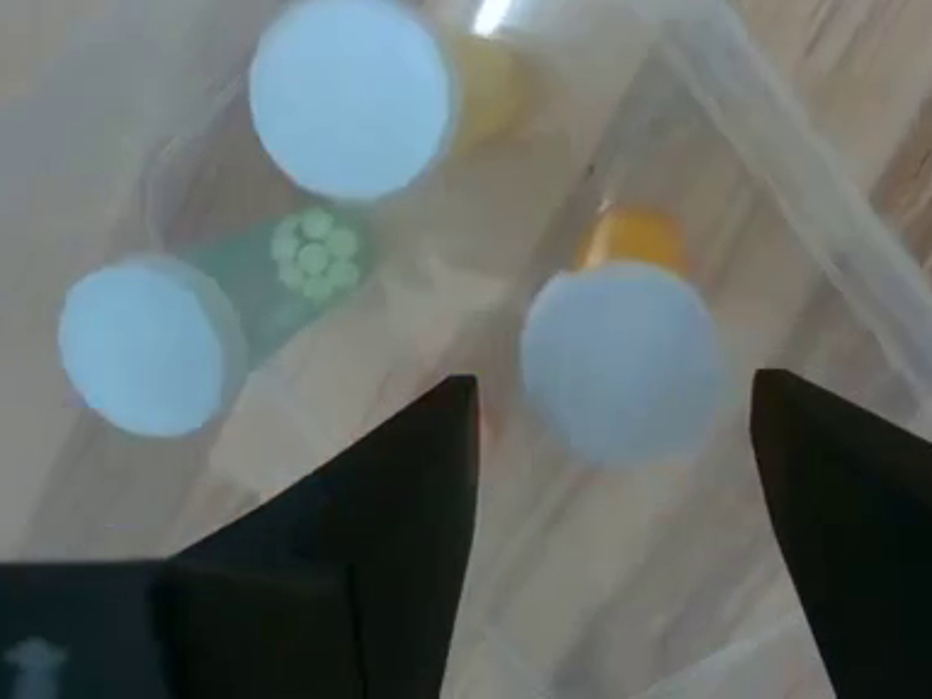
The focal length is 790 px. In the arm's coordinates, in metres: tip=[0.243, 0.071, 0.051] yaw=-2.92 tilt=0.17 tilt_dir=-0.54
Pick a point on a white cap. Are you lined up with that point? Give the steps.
White cap: pixel (350, 83)
Where the gripper would land: (611, 406)
Offset right in the picture ~ -0.032 m
Offset up in the picture ~ 0.043 m
Picture right, in the arm's axes = (cos(yaw), sin(yaw)) = (cos(-2.92), sin(-2.92)) = (-0.976, -0.220)
Picture up, in the arm's axes = (-sin(yaw), cos(yaw)) = (0.220, -0.976)
Move = offset right * picture right + offset up * picture up = -0.032 * (-0.976, -0.220) + 0.043 * (0.220, -0.976) = (0.041, -0.035) m
Target = tip + move = (0.243, 0.071) + (0.041, -0.035) = (0.284, 0.036) m
Length of the move = sqrt(0.041**2 + (-0.035)**2) = 0.054 m
Lined up (within 0.02 m)? 0.054 >= 0.02, so no
